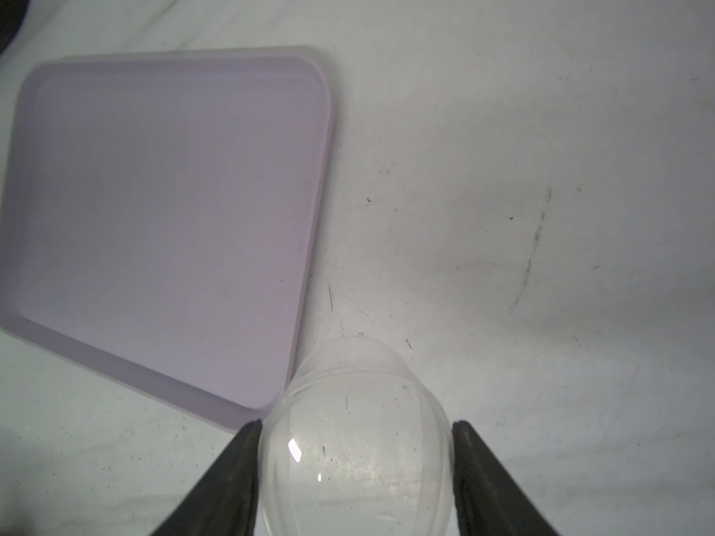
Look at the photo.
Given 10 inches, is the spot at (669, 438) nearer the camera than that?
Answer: yes
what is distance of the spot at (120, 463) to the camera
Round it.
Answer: It's about 9 inches away.
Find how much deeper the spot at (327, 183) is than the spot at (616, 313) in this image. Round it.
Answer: By about 2 inches.
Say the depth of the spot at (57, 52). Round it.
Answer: Roughly 11 inches.
